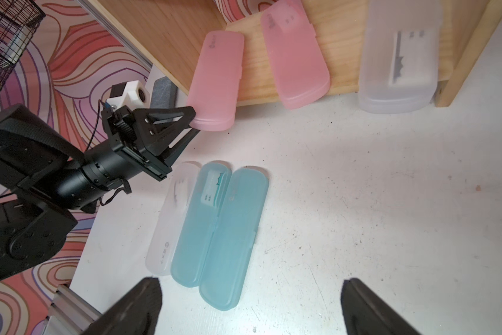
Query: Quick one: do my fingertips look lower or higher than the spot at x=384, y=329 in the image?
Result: In the image, the fingertips appear higher than the spot at x=384, y=329.
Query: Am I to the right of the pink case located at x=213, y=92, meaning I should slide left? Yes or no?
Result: yes
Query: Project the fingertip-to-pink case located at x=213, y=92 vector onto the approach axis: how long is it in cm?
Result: About 27.9 centimeters along the axis.
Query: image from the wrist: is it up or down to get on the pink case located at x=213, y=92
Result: Up, in the camera frame.
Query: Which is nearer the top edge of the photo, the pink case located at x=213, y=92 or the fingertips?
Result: The pink case located at x=213, y=92 is closer to the top edge than the fingertips.
